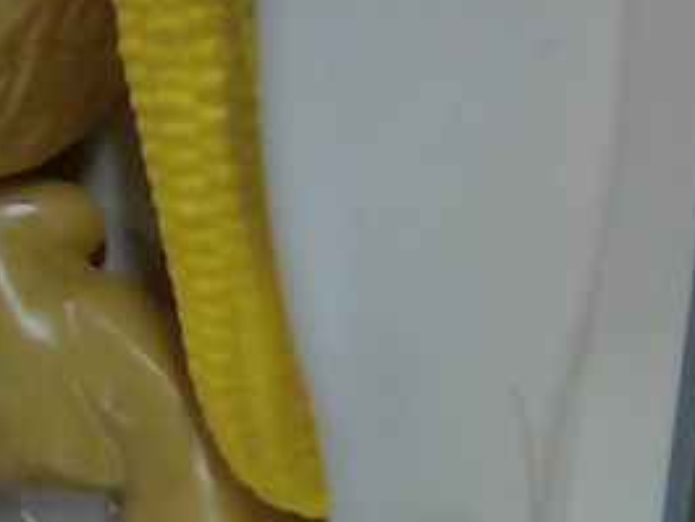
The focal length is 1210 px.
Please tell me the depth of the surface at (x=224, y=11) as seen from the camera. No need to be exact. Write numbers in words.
fifteen centimetres
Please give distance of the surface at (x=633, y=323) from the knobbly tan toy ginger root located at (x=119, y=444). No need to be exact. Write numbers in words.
nine centimetres
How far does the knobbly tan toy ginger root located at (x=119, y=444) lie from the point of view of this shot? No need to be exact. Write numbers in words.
twenty centimetres
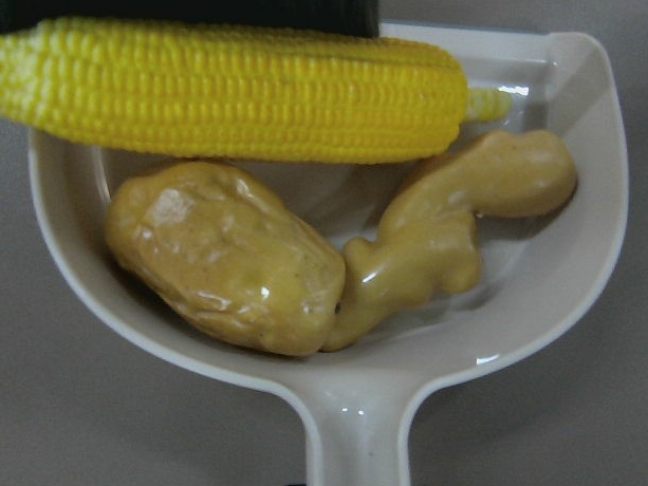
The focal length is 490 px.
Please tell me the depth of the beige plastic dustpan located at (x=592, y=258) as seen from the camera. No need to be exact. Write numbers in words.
nineteen centimetres
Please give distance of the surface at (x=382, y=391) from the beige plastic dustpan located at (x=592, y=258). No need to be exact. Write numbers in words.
ten centimetres
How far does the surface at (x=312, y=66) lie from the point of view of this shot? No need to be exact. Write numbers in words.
sixteen centimetres
